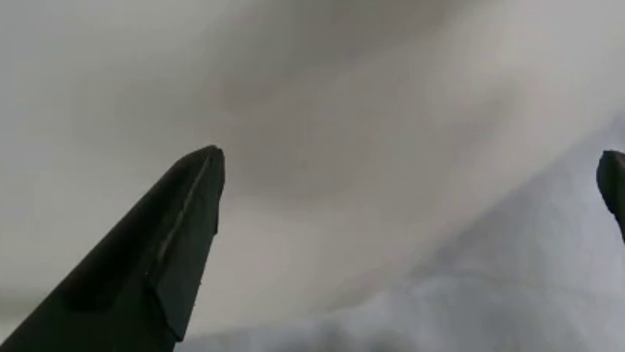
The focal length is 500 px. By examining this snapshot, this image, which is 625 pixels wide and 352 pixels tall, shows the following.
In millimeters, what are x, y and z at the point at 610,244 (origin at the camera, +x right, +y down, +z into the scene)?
(377, 87, 586)

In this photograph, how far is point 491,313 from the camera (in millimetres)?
630

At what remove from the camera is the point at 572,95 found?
45.2 cm

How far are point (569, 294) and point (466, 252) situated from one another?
0.14 meters

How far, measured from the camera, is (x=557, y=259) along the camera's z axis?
0.61 metres

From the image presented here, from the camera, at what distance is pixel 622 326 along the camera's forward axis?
55.7cm

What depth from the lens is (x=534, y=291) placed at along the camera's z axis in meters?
0.61

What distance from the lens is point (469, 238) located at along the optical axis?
0.67m

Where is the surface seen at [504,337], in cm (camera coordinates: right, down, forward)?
(24.8, 20.9, 61.6)

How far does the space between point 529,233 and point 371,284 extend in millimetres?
232

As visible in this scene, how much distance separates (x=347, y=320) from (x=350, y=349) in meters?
0.04

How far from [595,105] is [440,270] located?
310 mm

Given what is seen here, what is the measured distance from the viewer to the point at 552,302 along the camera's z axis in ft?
1.97

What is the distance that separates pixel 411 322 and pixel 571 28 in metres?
0.46

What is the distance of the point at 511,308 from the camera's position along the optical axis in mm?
620

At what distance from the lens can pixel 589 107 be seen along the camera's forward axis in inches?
18.54

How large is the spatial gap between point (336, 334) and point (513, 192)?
321 millimetres

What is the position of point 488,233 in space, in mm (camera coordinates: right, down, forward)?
(242, 79, 657)
